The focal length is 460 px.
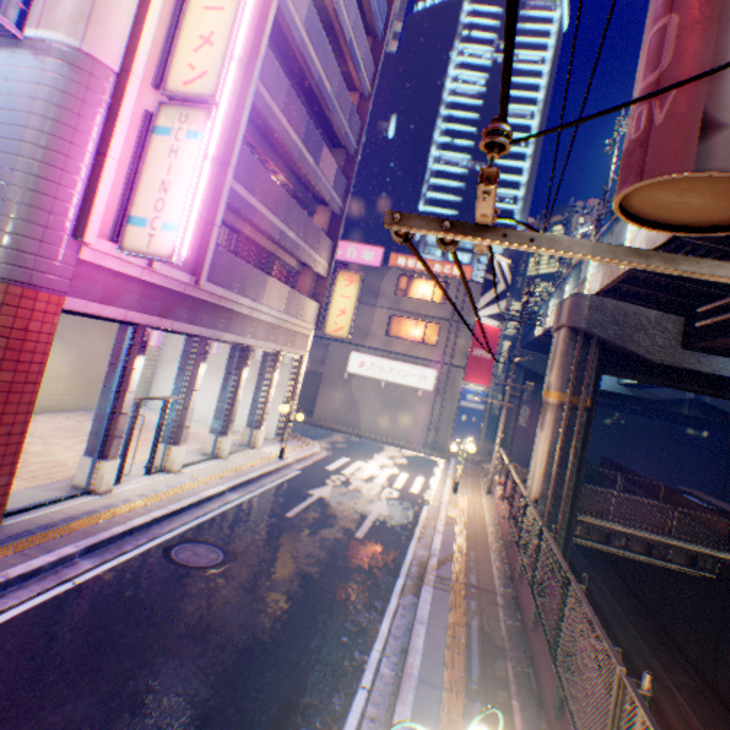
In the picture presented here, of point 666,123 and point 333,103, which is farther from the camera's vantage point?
point 333,103

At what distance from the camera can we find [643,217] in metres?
2.62

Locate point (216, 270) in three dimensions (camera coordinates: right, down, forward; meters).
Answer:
(-4.36, -2.85, 13.71)

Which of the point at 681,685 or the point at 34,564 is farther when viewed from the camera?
the point at 681,685

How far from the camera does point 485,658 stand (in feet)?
27.2

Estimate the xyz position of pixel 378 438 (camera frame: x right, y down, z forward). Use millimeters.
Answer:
(966, 4673, 30795)

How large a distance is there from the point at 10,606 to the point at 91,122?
27.5ft

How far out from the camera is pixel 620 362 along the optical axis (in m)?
19.4

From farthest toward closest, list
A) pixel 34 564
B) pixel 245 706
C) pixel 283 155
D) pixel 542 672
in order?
pixel 283 155, pixel 34 564, pixel 542 672, pixel 245 706

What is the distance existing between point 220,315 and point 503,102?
1405cm

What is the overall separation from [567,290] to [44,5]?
23428mm

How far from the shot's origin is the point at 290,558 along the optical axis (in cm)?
1104

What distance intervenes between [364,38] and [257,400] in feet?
56.8

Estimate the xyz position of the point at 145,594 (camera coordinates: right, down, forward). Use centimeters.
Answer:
(-375, 390, 848)

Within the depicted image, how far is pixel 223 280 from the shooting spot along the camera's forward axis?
14.2 meters

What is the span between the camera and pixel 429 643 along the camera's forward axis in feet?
27.5

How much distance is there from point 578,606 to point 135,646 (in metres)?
6.27

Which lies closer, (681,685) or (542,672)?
(542,672)

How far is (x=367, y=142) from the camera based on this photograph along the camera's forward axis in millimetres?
62771

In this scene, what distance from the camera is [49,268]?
8857mm

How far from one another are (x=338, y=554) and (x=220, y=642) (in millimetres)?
4497

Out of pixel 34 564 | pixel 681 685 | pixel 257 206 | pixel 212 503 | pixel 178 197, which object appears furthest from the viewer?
pixel 681 685

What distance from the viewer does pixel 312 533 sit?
41.9 feet
